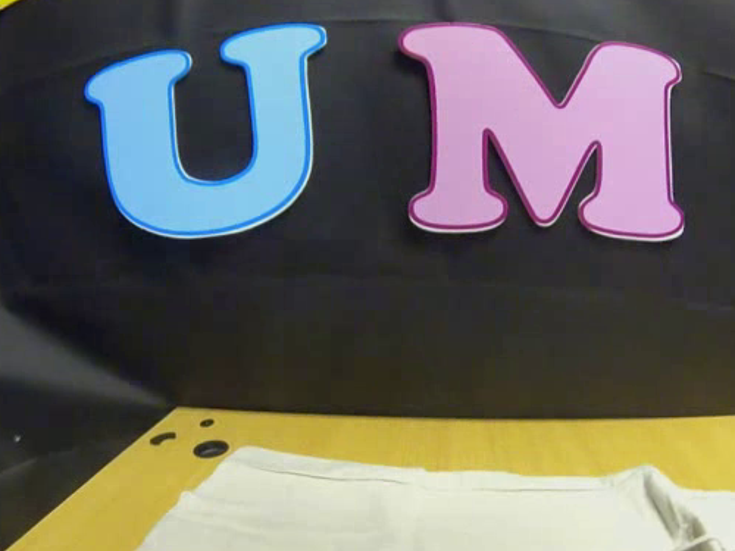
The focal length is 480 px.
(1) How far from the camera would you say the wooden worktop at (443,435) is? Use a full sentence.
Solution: The distance between the lens and the wooden worktop at (443,435) is 606 mm.
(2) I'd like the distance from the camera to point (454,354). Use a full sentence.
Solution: Along the camera's viewing axis, point (454,354) is 595 mm out.
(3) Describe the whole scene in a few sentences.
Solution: Two large cut-out letters, a blue U on the left and a pink M on the right, are mounted on a black backdrop. Below them is a yellowish wood-look tabletop with a few dark round and curved marks or holes near its left corner. An off-white piece of fabric is spread across the front of the table, with some folds at the right.
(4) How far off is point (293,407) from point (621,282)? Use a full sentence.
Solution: As the crow flies, point (621,282) to point (293,407) is 508 mm.
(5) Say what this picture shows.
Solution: A piece of pale cloth lies on a yellowish wooden surface in front of a black backdrop with a blue letter U and a pink letter M on it.
